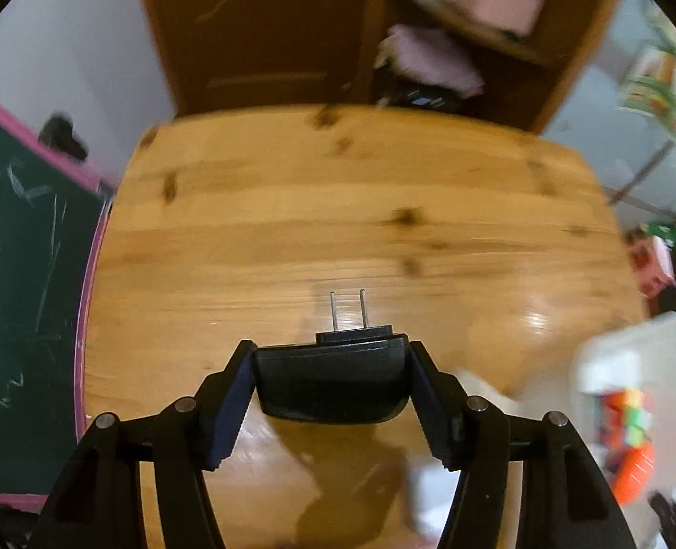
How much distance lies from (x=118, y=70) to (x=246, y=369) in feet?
3.579

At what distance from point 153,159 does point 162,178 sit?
38mm

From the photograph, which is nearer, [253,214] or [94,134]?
[253,214]

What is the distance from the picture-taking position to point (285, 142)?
269mm

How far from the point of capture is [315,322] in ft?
0.674

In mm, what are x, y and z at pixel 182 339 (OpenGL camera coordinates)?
(-114, -48, -190)

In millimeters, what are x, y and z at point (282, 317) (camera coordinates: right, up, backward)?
(-39, -31, -204)

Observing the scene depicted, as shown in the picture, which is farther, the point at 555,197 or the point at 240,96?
the point at 240,96

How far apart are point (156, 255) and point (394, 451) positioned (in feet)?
0.791

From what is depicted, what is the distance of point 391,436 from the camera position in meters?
0.179

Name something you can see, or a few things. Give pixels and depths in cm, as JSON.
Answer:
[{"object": "wooden table", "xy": [328, 221], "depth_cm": 23.7}, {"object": "black plug adapter", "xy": [331, 382], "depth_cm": 9.8}]

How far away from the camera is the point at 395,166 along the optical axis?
0.268 m

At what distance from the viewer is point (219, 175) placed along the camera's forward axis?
0.247 metres

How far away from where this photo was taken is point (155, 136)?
0.865 feet

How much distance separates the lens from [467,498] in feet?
0.132

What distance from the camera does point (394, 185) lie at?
25.9cm

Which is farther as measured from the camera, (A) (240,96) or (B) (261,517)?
(A) (240,96)

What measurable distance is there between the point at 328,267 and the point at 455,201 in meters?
0.142
